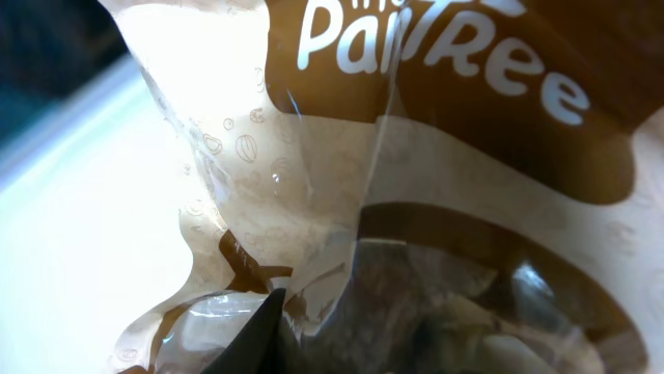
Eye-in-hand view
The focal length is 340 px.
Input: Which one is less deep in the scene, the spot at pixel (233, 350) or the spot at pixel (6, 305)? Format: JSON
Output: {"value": "spot at pixel (233, 350)"}
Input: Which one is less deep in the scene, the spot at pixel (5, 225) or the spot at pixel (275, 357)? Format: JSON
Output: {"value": "spot at pixel (275, 357)"}
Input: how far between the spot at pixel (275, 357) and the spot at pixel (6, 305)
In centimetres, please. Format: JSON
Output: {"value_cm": 49.5}
